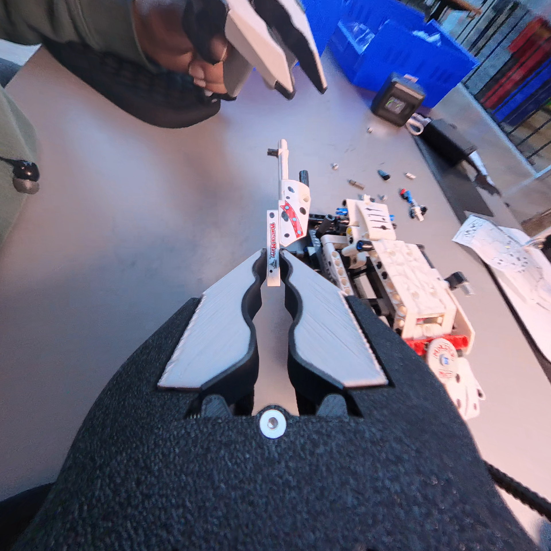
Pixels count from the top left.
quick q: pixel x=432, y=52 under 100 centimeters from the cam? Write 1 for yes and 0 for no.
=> 1
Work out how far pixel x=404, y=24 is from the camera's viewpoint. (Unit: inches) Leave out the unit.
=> 22.9
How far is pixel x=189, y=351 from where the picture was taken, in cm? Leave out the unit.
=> 7.3
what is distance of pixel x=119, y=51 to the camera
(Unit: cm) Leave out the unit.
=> 24.9
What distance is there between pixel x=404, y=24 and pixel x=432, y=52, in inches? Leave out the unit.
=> 8.4
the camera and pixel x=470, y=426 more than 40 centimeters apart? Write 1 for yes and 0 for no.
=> 0
